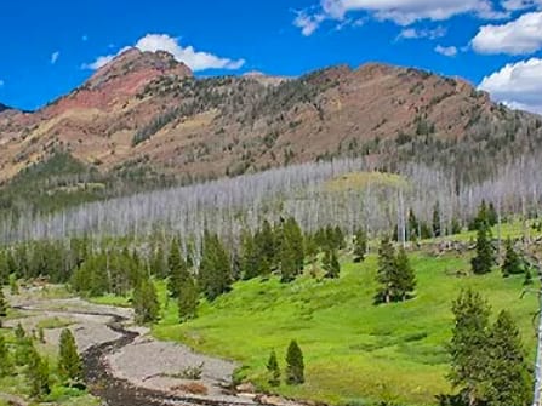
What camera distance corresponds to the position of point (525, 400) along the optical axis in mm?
53983

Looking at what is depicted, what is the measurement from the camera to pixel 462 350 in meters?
62.2

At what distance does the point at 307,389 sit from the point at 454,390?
13888 millimetres

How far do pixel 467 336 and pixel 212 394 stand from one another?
1018 inches

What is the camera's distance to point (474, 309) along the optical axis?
2576 inches

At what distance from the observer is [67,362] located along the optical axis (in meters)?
76.1

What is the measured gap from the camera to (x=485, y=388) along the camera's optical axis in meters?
62.1

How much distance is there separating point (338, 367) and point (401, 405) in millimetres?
12099

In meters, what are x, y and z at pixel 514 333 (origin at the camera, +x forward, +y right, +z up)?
(62.52, 18.75, -10.23)

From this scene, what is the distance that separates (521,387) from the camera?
57.9 m

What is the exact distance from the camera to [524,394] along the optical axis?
55350 mm

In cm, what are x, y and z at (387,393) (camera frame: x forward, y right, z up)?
(7028, 1031, -1700)

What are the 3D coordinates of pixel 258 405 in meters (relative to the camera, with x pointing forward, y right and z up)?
(70.94, -1.10, -18.54)

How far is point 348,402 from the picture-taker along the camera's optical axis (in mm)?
69152

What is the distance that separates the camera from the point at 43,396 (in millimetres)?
71570

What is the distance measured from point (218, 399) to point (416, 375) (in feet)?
60.8
